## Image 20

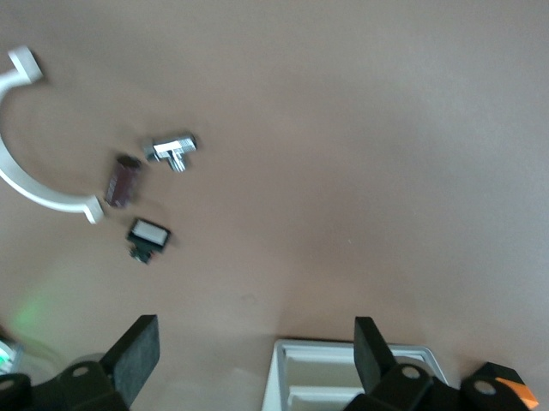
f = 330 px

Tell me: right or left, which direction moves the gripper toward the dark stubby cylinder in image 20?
left
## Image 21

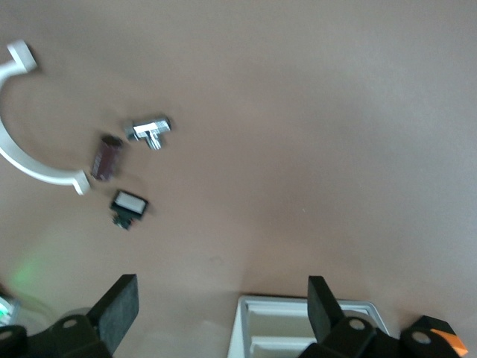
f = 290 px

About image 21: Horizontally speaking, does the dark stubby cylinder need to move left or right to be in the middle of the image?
right
